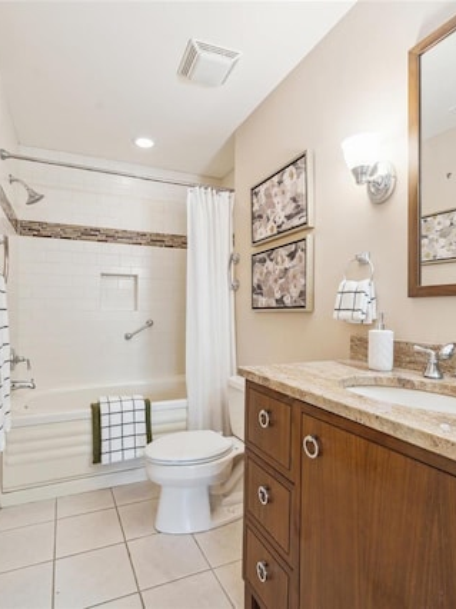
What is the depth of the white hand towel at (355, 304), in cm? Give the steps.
Edges: (355, 280), (355, 323)
Real size ~ 16.9 cm
Size in pixels = 323 - 280 = 43 px
Focal length ~ 350 px
Distance = focal length * real size / size in pixels = 350 * 16.9 / 43 = 137.6 cm
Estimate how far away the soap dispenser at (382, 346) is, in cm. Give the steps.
Edges: (381, 312), (380, 371)
Real size ~ 20.4 cm
Size in pixels = sqrt((381 - 380)**2 + (371 - 312)**2) = 59 px
Distance = focal length * real size / size in pixels = 350 * 20.4 / 59 = 121.0 cm
